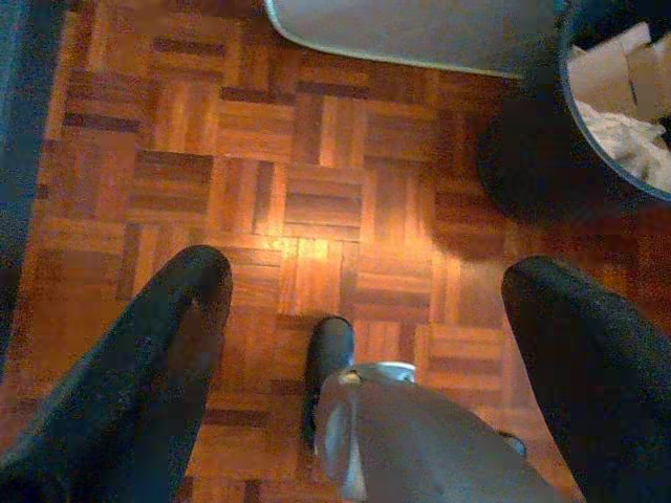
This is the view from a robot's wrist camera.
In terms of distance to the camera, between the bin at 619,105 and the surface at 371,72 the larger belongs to the surface at 371,72.
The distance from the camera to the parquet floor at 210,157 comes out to 641 mm.
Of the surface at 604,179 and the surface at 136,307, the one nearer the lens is the surface at 136,307.
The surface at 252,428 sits 605 mm from the camera.
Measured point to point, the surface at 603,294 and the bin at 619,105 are 547 mm apart.
